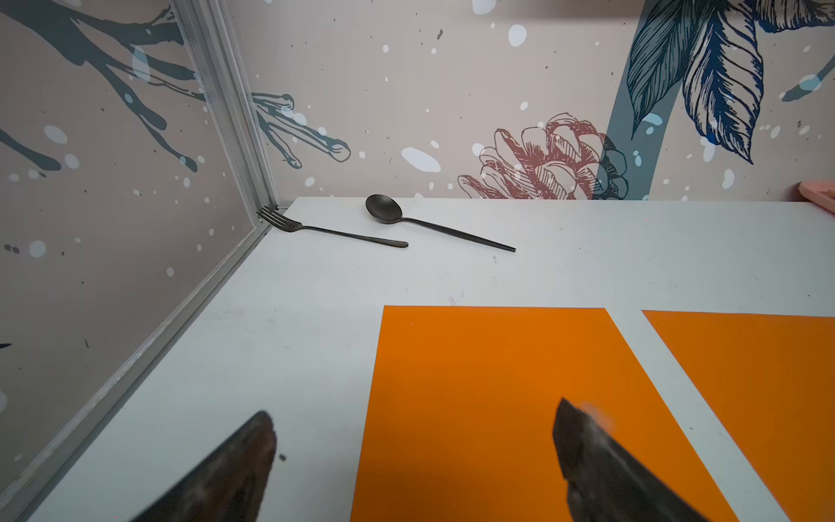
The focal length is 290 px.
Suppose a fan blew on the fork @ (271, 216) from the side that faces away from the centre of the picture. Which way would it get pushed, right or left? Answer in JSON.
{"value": "right"}
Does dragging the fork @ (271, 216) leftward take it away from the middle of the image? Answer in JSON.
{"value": "yes"}
